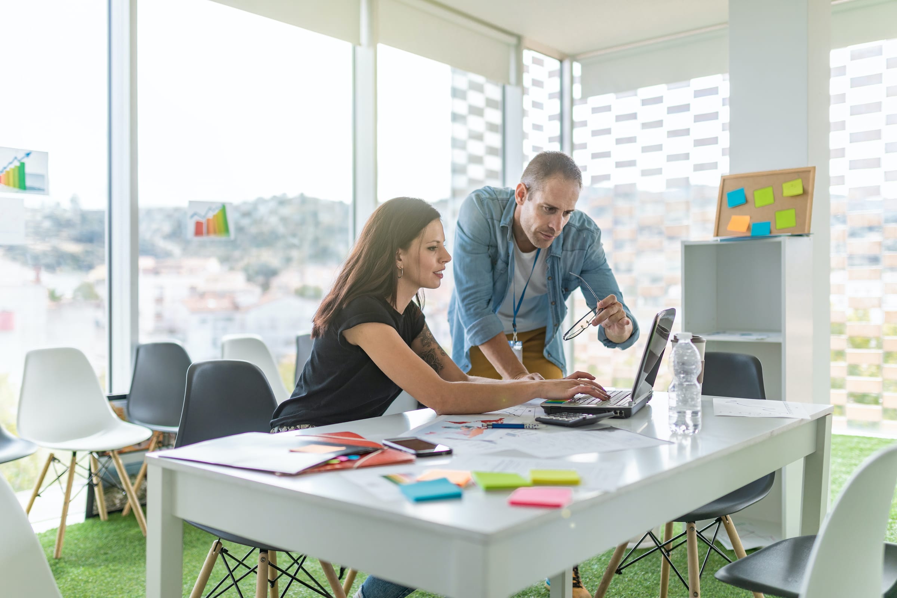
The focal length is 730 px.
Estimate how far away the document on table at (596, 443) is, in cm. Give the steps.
Endpoints: (511, 447), (645, 436)
Physical size ≈ 28.2 cm
Apparent size = sqrt((645 - 511)^2 + (447 - 436)^2) = 134 px
Depth = focal length * physical size / apparent size = 730 * 28.2 / 134 = 153.6 cm
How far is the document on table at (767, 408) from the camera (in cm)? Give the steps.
Endpoints: (713, 406), (806, 409)
Physical size ≈ 25.7 cm
Apparent size = sqrt((806 - 713)^2 + (409 - 406)^2) = 93 px
Depth = focal length * physical size / apparent size = 730 * 25.7 / 93 = 201.7 cm
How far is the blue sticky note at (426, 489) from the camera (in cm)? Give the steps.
Endpoints: (401, 492), (460, 487)
Physical size ≈ 9.0 cm
Apparent size = sqrt((460 - 401)^2 + (492 - 487)^2) = 59 px
Depth = focal length * physical size / apparent size = 730 * 9.0 / 59 = 111.4 cm
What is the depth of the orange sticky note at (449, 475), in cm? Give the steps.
Endpoints: (418, 476), (472, 481)
Physical size ≈ 9.0 cm
Apparent size = sqrt((472 - 418)^2 + (481 - 476)^2) = 54 px
Depth = focal length * physical size / apparent size = 730 * 9.0 / 54 = 121.7 cm
